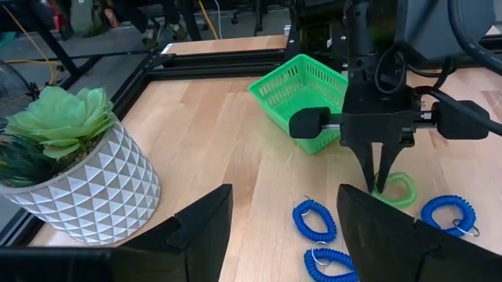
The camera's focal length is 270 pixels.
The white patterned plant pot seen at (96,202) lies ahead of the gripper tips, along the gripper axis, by 14.9 cm.
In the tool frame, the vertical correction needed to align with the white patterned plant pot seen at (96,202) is 9.2 cm down.
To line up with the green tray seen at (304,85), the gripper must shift right.
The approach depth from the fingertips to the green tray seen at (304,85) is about 39.1 cm.
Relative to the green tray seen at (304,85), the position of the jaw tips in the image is lower.
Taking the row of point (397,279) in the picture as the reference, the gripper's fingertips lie above it.
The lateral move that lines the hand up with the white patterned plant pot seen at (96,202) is 18.5 cm to the left.
